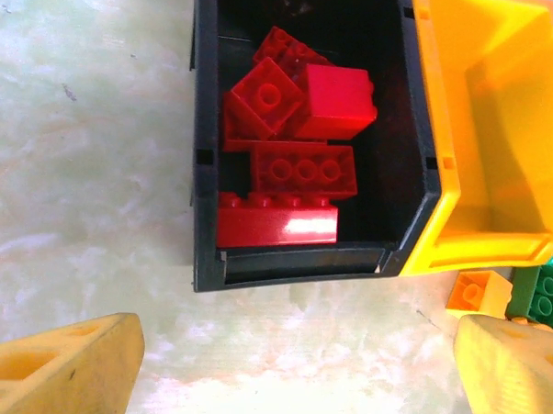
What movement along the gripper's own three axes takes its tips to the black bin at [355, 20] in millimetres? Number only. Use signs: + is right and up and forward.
36, 59, 197
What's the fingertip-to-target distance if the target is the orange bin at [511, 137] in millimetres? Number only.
249
